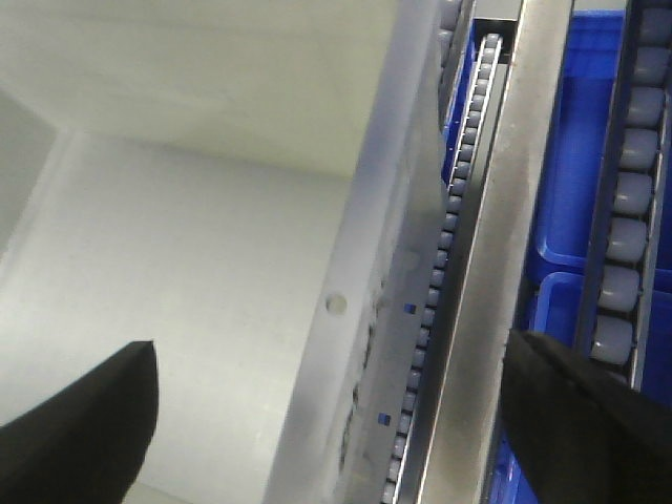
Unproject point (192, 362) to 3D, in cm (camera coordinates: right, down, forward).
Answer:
(-10.7, 9.5, 38.8)

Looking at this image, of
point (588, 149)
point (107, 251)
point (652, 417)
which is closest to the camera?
point (652, 417)

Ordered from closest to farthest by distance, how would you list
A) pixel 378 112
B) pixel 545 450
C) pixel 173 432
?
1. pixel 545 450
2. pixel 378 112
3. pixel 173 432

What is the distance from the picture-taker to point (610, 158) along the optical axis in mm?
385

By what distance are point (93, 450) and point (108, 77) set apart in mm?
351

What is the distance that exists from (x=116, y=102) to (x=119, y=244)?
0.12 m

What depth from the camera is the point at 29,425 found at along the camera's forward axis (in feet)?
0.27

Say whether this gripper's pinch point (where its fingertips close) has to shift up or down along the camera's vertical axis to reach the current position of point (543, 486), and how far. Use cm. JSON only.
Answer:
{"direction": "down", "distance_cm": 2.1}

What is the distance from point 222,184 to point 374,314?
0.894 feet

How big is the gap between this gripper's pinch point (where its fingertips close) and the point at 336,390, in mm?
49

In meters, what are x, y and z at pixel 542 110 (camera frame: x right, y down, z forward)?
(0.154, -0.093, 0.392)

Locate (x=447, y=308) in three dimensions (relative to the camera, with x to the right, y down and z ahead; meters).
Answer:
(0.076, 0.051, 0.358)

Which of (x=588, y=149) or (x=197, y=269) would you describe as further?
(x=588, y=149)

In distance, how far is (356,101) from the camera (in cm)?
30.7

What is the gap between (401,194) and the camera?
20.6 cm

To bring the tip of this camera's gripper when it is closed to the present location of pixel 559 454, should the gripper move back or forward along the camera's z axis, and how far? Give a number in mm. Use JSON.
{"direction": "back", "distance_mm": 22}

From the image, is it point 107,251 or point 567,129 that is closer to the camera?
point 107,251

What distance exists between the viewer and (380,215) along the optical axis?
0.599ft

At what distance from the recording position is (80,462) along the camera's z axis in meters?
0.08

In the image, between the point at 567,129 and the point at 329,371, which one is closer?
the point at 329,371

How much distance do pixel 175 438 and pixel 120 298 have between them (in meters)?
0.12

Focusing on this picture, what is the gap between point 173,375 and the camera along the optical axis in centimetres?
38.8

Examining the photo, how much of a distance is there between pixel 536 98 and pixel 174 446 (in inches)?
14.49

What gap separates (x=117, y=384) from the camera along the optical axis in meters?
0.10

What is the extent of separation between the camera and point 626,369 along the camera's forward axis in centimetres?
34.0

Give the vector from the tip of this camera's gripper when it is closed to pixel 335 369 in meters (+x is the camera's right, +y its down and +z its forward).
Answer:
(0.000, 0.013, 0.046)

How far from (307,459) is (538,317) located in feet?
2.02
